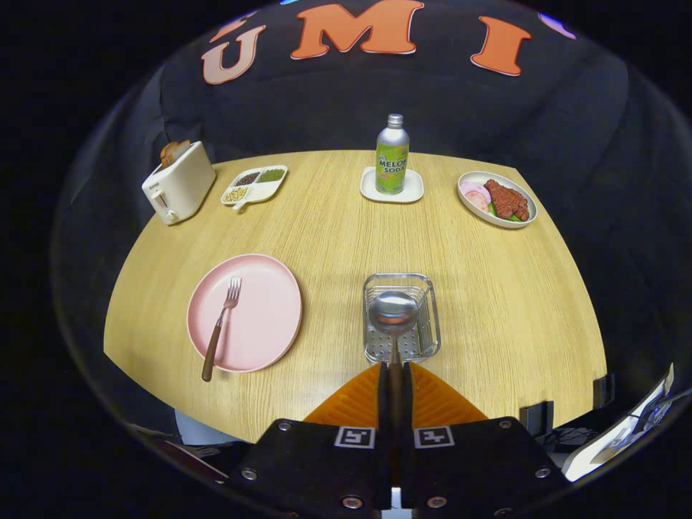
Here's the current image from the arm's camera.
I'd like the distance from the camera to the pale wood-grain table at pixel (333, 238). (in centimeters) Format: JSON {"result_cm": 41.4}
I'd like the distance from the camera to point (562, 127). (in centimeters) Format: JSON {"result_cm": 36.8}
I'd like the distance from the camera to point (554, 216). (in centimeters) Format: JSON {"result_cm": 62.3}
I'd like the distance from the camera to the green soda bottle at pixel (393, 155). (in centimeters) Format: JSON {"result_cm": 37.9}
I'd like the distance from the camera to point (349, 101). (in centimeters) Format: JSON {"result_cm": 52.4}
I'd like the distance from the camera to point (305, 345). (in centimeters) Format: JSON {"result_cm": 30.3}
